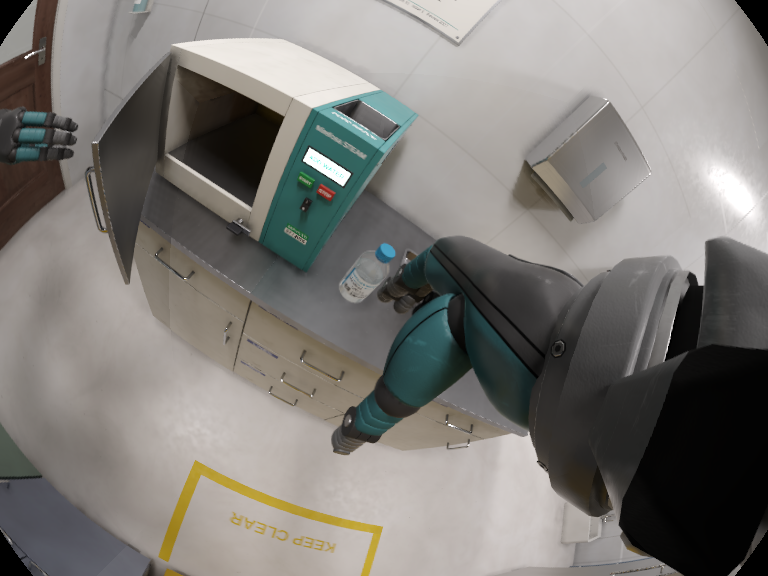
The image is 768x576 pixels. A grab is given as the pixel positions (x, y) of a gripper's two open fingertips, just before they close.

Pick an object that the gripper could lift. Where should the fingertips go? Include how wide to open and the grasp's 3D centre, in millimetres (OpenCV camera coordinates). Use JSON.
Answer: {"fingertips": [[370, 249], [390, 267]], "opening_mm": 59, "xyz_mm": [-8, -64, 593]}

